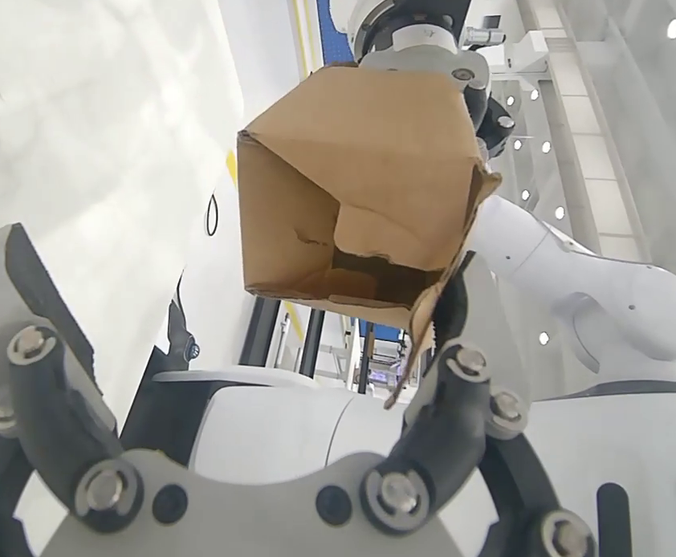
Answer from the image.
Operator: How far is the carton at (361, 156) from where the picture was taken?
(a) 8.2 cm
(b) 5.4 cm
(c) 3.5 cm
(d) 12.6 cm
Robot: (d)
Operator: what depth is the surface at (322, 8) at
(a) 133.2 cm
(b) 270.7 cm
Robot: (b)
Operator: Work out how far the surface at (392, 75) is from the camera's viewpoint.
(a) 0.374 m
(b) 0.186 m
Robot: (b)
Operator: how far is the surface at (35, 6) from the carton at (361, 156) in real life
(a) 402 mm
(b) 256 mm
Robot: (b)
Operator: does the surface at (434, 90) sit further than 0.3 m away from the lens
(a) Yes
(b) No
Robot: (b)
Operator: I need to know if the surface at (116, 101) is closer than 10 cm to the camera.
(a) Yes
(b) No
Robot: (b)
